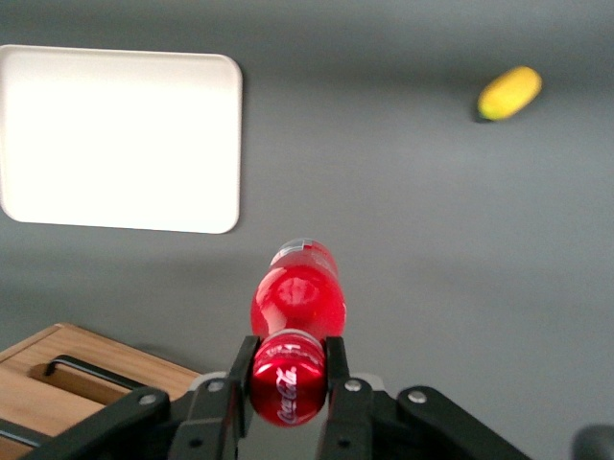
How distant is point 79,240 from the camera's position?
59.9 cm

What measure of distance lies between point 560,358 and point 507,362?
0.087 meters

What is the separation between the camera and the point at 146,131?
1.859 ft

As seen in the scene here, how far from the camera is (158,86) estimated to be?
21.84 inches

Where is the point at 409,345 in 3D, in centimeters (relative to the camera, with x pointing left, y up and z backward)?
(-16.2, -19.2, -61.3)

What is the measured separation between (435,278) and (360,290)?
0.121 m

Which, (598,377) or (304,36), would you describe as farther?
(598,377)

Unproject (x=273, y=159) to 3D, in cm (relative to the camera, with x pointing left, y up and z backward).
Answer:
(5.8, 10.9, -56.9)

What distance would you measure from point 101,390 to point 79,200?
0.962 feet

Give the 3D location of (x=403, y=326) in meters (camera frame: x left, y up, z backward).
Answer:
(-0.151, -0.158, -0.608)

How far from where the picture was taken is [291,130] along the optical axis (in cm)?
56.1

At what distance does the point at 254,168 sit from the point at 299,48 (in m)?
0.188

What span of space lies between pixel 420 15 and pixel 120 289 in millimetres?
633

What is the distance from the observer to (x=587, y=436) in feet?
2.077

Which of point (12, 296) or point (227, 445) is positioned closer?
point (227, 445)

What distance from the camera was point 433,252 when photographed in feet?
1.923

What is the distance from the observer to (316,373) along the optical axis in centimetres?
11.9

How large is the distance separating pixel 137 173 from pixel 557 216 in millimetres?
661

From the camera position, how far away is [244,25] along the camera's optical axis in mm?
538

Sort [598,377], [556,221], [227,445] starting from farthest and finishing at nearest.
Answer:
1. [598,377]
2. [556,221]
3. [227,445]

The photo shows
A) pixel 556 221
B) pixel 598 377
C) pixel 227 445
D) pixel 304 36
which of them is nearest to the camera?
pixel 227 445

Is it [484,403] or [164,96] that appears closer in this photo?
[164,96]

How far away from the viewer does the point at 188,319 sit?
0.616 metres
